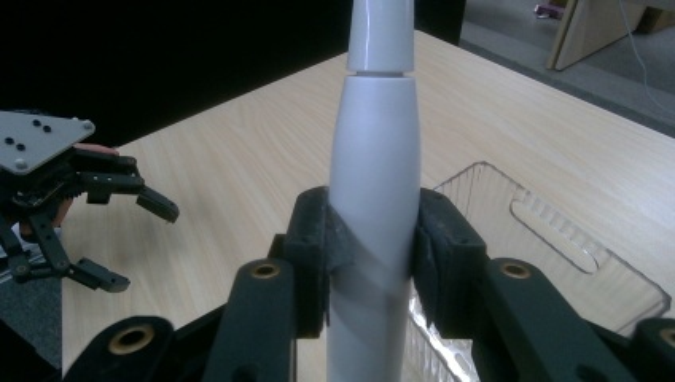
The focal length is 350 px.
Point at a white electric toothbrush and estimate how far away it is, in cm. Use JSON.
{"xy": [373, 191], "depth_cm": 8.1}
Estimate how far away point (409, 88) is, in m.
0.08
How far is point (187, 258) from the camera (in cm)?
33.6
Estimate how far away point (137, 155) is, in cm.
46.4
